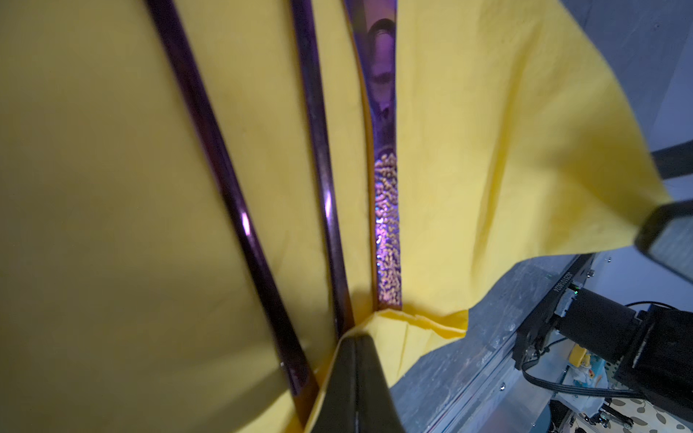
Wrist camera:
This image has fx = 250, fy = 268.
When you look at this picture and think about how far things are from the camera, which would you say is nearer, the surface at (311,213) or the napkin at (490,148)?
surface at (311,213)
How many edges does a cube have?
A cube has twelve edges.
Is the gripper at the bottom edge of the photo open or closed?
It looks closed, with its dark fingers together.
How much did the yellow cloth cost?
Can't tell from the photo.
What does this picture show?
Shiny purple metal utensils lie on a yellow cloth, with dark gripper fingers at the cloth's folded edge and some black equipment off to the side.
